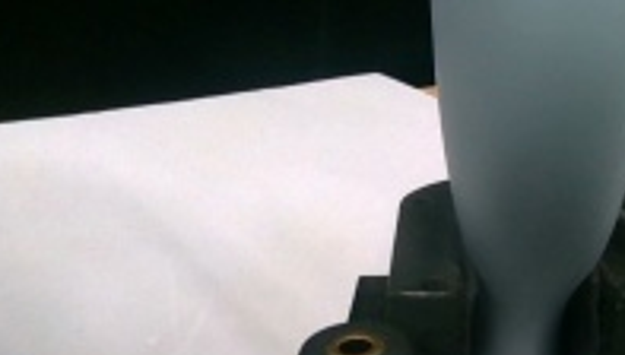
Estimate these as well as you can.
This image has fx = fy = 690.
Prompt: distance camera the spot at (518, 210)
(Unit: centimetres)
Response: 7.4 cm

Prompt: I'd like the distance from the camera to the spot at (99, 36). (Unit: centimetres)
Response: 122.5 cm

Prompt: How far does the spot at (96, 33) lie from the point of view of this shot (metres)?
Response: 1.219 m

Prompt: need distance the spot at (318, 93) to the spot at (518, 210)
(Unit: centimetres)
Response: 49.7 cm

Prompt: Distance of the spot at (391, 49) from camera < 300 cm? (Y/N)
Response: Y

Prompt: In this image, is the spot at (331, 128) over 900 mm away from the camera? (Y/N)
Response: N

